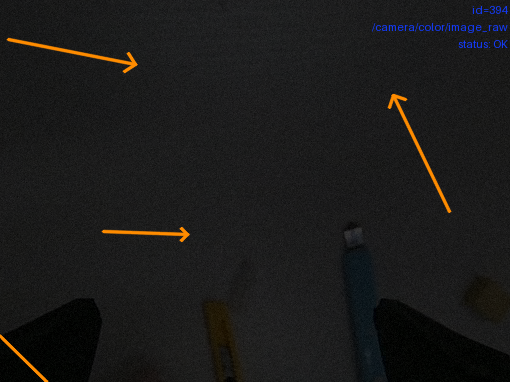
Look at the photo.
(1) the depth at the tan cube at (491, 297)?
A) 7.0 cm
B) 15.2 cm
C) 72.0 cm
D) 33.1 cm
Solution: D
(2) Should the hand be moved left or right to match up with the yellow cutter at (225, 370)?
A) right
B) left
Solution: B
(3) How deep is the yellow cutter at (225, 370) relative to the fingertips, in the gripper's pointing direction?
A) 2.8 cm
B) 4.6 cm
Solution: B
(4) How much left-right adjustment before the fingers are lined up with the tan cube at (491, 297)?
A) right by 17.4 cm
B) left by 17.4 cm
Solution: A
